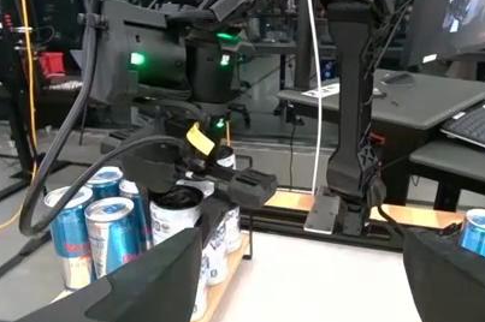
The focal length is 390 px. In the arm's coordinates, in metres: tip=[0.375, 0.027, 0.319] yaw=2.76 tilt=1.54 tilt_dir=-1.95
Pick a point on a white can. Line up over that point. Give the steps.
White can: pixel (173, 207)
Going straight down, the gripper lands: below the picture
Error right in the picture ~ -0.100 m
Error up in the picture ~ 0.262 m
Picture right, in the arm's axes = (cos(yaw), sin(yaw)) = (cos(2.76), sin(2.76)) = (-0.928, 0.372)
Picture up, in the arm's axes = (-sin(yaw), cos(yaw)) = (-0.372, -0.928)
Move = error right * picture right + error up * picture up = -0.100 * (-0.928, 0.372) + 0.262 * (-0.372, -0.928) = (-0.005, -0.280) m
Target = tip + move = (0.375, 0.027) + (-0.005, -0.280) = (0.370, -0.253) m
Length of the move = sqrt((-0.005)**2 + (-0.280)**2) = 0.280 m
Lined up before the move (within 0.02 m)? 0.280 >= 0.02, so no
